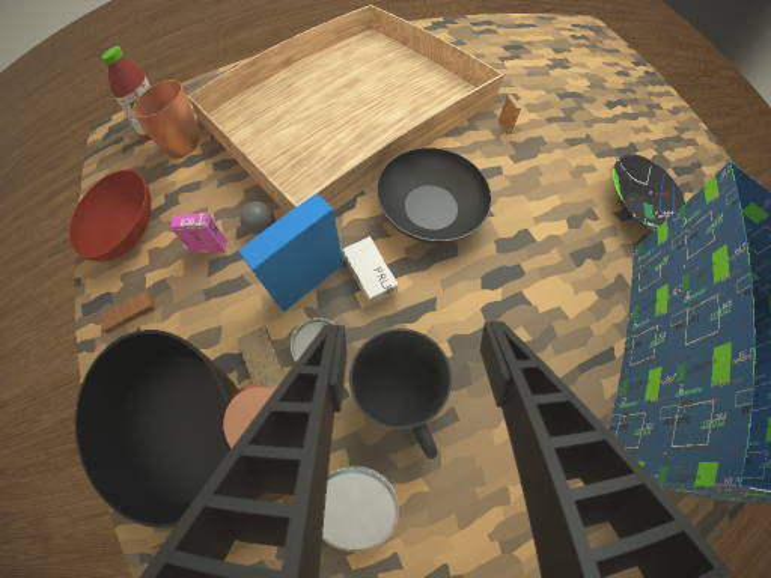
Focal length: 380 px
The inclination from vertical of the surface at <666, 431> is 0°.
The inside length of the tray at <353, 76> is 376 mm.
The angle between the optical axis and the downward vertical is 21°.
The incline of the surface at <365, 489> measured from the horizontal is 0°.
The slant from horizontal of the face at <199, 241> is 90°.
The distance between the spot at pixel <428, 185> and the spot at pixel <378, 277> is 154 mm.
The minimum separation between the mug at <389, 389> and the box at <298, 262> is 100 mm.
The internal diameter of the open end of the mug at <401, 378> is 84 mm.
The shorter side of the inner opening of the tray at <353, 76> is 302 mm.
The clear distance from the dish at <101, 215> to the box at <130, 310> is 61 mm.
